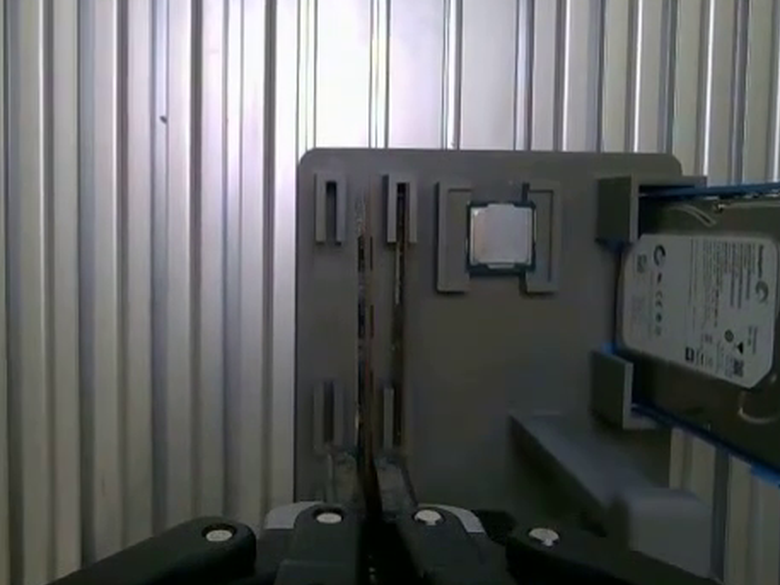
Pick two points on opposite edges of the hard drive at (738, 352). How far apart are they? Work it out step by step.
Actual size ≈ 10.5 cm
Edges: (738, 186), (738, 452)
Size in pixels = 452 - 186 = 266 px
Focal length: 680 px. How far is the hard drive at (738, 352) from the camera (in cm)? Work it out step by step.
Distance from the camera = focal length * actual size / size in pixels = 680 * 10.5 / 266 = 26.8 cm
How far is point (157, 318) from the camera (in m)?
0.36
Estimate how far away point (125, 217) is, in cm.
36.2
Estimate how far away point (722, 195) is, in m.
0.28
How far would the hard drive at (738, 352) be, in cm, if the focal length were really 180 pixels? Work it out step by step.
Distance from the camera = focal length * actual size / size in pixels = 180 * 10.5 / 266 = 7.1 cm
